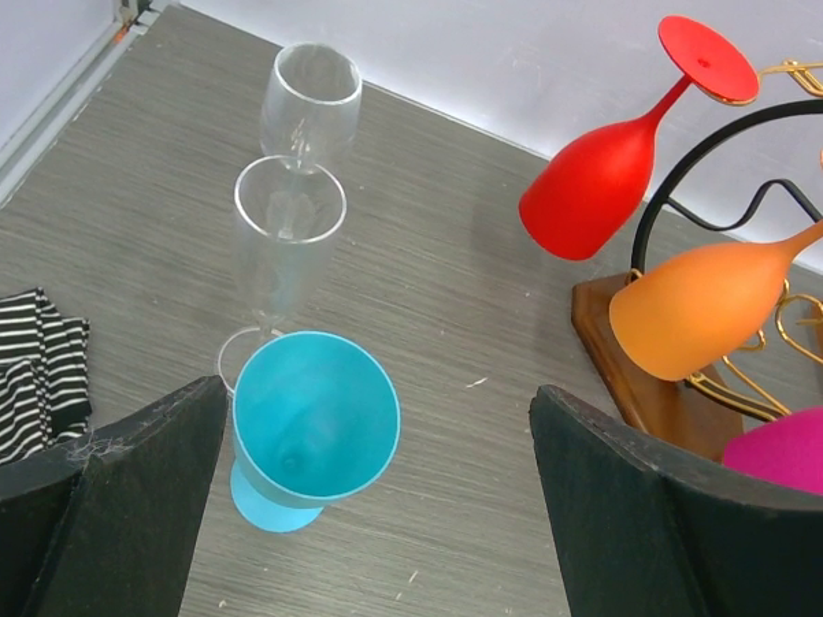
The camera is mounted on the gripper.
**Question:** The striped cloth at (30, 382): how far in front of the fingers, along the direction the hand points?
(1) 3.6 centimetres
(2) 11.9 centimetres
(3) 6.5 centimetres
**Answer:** 2

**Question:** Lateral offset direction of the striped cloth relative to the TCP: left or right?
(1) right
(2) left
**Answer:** 2

